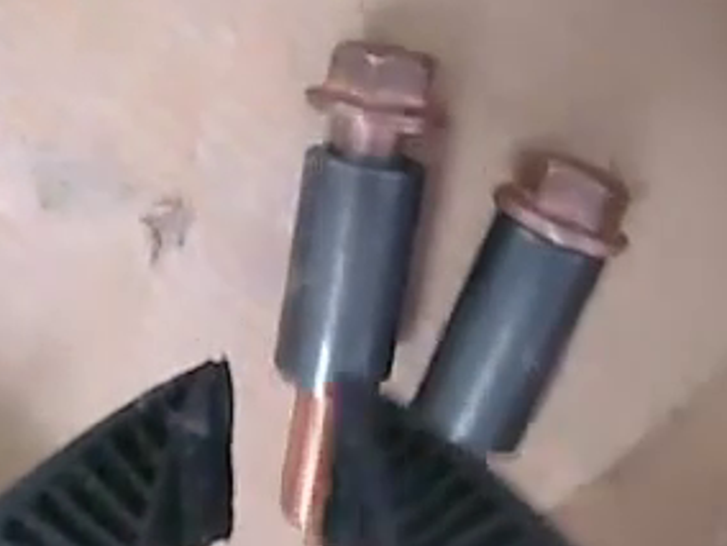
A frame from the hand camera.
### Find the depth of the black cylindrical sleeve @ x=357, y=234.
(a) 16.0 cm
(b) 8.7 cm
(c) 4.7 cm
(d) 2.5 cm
a

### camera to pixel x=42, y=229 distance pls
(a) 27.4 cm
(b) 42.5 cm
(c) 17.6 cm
c

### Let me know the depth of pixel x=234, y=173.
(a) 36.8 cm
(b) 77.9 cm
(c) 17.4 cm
c

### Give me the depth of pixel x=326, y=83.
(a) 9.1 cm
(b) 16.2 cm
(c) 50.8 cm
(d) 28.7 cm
b

